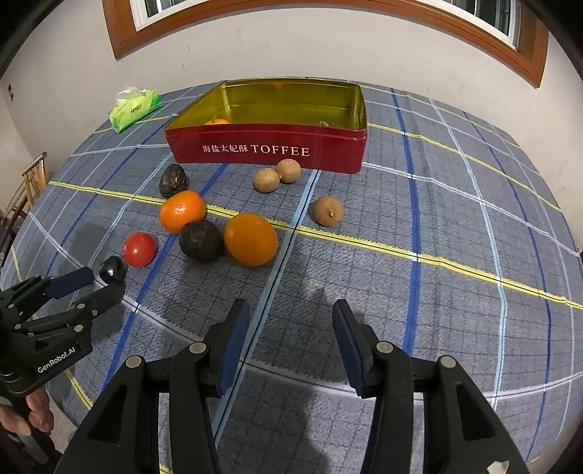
The camera is staying still. Which way should the dark wrinkled fruit located at (175, 181) move so it's centred from side to side in the photo?
1) right
2) left
Answer: 1)
Is the orange located at (251, 242) more than 0.048 m wide from edge to edge?
1) No
2) Yes
Answer: 1)
camera frame: the location of the dark wrinkled fruit located at (175, 181) relative to the orange located at (251, 242), as left/right, up/down, forward/back distances?
1) 0.090 m right / 0.063 m down / 0.050 m forward
2) 0.090 m right / 0.063 m up / 0.050 m forward
3) 0.090 m left / 0.063 m down / 0.050 m forward
4) 0.090 m left / 0.063 m up / 0.050 m forward
Answer: 4)
